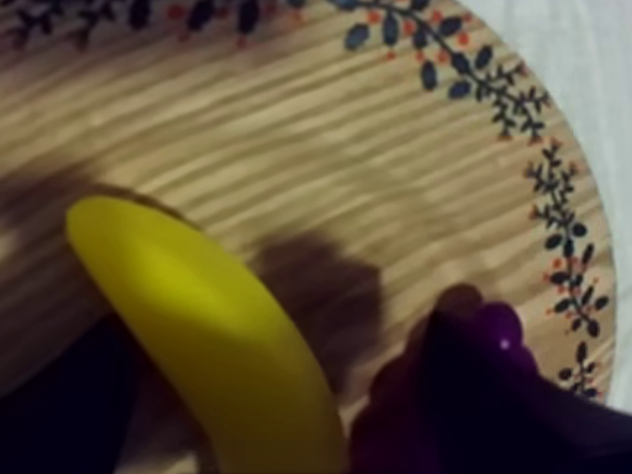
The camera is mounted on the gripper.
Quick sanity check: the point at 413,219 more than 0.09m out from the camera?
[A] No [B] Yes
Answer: [B] Yes
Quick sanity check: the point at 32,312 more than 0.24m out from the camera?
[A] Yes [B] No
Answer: [B] No
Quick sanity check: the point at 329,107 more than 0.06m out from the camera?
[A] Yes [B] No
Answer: [A] Yes
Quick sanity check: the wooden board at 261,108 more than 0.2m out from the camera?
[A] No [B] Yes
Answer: [A] No
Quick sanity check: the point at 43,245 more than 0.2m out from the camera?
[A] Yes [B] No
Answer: [B] No
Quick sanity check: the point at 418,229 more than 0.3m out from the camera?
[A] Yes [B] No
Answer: [B] No
